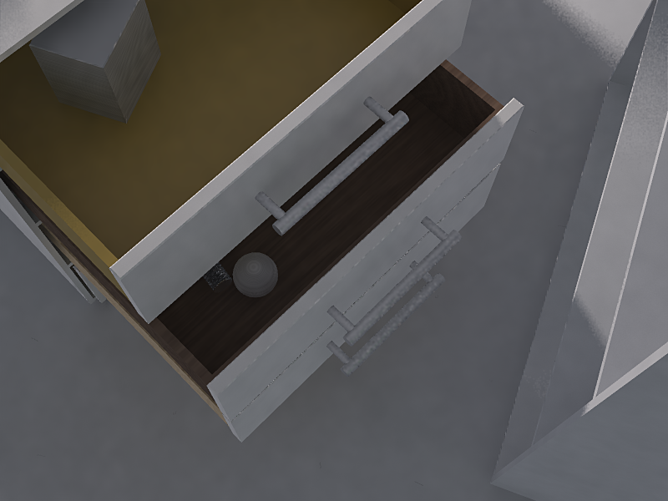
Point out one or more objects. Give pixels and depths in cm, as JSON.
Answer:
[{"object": "ball", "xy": [255, 275], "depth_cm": 75.5}]

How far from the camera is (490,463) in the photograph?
95.8 centimetres

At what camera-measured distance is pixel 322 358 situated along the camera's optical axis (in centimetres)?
86.1

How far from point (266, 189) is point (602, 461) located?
0.340m

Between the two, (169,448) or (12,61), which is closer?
(12,61)

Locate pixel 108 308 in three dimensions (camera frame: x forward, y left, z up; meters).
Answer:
(1.021, 0.261, -0.067)

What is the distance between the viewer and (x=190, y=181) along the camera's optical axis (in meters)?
0.710

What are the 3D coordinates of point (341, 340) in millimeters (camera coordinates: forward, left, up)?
(866, -7, -89)

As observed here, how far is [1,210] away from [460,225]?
557mm

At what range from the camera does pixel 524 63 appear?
115.0 cm

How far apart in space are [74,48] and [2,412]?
49.0 centimetres

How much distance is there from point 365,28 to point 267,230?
0.662 ft

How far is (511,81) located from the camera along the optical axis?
3.737 feet

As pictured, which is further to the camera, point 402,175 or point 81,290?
point 81,290

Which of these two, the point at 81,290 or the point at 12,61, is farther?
the point at 81,290

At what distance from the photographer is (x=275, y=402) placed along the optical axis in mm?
834

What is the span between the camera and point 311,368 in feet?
2.806

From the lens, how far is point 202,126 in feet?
2.392
